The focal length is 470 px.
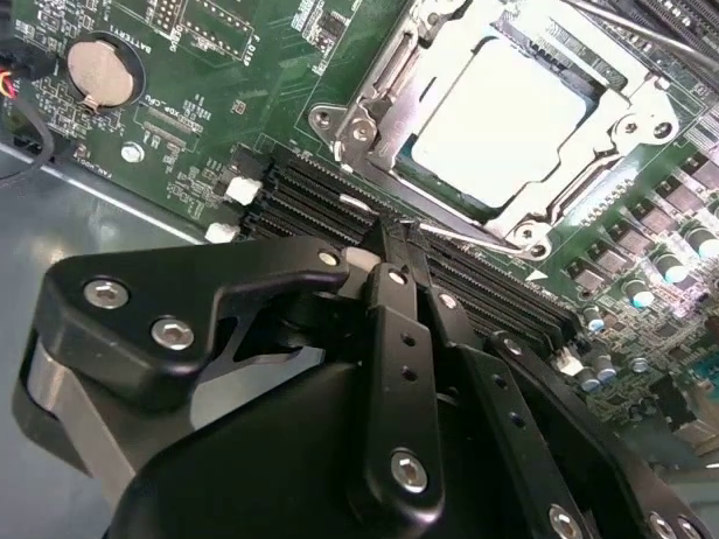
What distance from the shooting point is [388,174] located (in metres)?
0.158

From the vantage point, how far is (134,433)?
0.064m

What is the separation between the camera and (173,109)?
0.502ft

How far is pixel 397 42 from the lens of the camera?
0.132 m

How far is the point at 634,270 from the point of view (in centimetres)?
17.9

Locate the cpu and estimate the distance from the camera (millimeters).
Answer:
[503, 116], 140 millimeters

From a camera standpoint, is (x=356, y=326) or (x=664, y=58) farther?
(x=664, y=58)

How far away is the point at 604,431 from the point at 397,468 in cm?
6.1

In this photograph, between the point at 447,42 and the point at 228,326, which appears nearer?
the point at 228,326

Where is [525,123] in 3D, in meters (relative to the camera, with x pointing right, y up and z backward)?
(0.051, 0.045, -0.141)

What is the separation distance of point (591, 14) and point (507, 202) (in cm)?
5.9

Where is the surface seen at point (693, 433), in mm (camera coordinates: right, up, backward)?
(144, -71, -196)

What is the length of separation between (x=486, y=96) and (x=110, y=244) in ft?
0.427

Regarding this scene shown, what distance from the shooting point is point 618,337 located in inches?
7.90

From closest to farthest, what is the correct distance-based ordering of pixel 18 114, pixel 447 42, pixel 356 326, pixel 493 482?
pixel 493 482, pixel 356 326, pixel 447 42, pixel 18 114

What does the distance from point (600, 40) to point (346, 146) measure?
81mm

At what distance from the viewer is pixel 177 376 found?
0.066 m

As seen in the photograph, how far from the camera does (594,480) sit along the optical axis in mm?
90
